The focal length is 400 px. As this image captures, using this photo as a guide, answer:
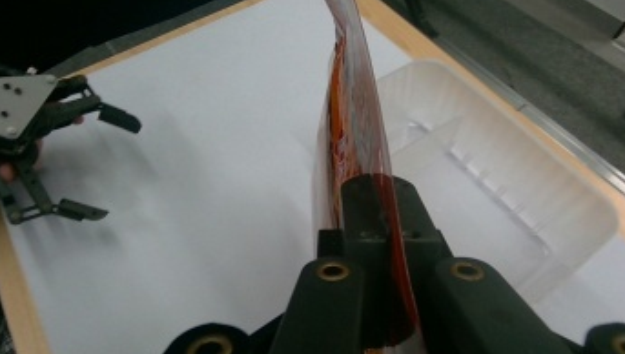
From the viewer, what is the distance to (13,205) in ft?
1.155

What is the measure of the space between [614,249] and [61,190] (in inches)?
22.87

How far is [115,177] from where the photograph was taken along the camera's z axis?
0.448 m

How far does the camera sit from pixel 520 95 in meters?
1.341

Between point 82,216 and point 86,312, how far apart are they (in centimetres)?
9.0

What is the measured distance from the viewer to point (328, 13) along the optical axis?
57.5 centimetres

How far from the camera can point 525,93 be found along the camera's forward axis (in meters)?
1.345

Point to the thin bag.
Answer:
(350, 83)

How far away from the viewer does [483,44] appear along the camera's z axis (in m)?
1.478

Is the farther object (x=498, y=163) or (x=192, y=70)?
(x=192, y=70)

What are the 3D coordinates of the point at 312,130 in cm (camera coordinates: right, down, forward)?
(0.1, -5.5, 47.1)

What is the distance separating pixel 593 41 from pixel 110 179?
1.746 metres

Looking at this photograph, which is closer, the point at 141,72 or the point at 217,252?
the point at 217,252

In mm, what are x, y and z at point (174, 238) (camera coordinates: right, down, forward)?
(-138, 62, 408)

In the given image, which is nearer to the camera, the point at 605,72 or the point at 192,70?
the point at 192,70

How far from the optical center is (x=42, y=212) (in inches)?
13.98

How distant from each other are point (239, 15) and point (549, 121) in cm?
114.3

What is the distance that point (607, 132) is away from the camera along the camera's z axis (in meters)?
1.248
